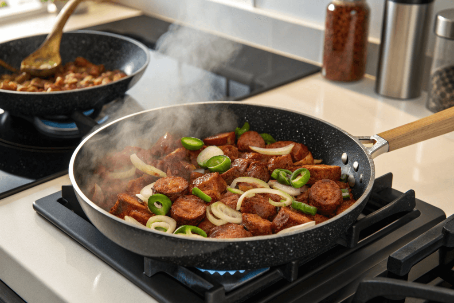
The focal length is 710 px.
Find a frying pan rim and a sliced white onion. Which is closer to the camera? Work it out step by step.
Frying pan rim: at (218, 240), depth ≈ 56.4 cm
Sliced white onion: at (266, 191), depth ≈ 67.3 cm
Depths: 56.4 < 67.3
Closer: frying pan rim
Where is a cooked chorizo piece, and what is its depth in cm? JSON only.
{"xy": [321, 172], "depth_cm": 70.8}
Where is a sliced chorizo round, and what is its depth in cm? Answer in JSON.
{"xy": [188, 210], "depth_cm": 64.9}
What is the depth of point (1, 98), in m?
0.826
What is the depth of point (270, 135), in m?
0.812
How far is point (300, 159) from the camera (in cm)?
75.6
